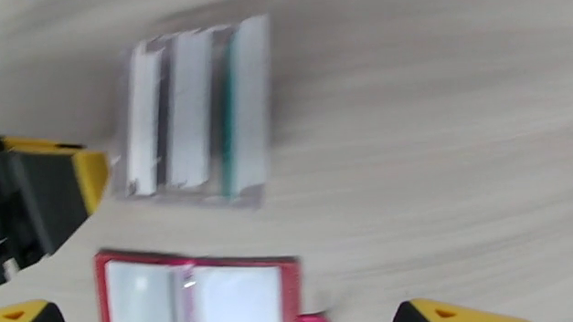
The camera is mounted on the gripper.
Hit the cards at (192,123) from its left side, as seen in the image: would it move toward the picture's middle? Return JSON.
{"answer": "yes"}
Is the cards at (192,123) neither right of the centre nor in the exact middle of the photo? Return JSON.
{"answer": "yes"}
